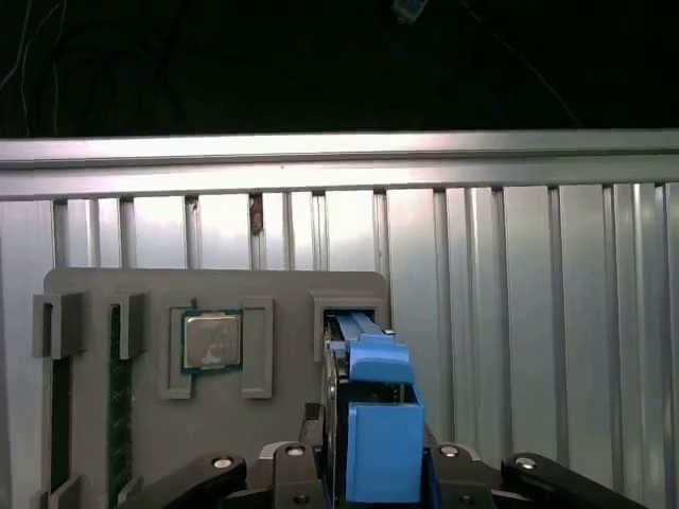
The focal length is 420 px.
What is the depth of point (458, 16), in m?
1.151
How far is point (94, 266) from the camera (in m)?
0.259
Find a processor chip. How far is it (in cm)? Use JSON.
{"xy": [210, 333], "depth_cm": 24.8}
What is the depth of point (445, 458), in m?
0.107
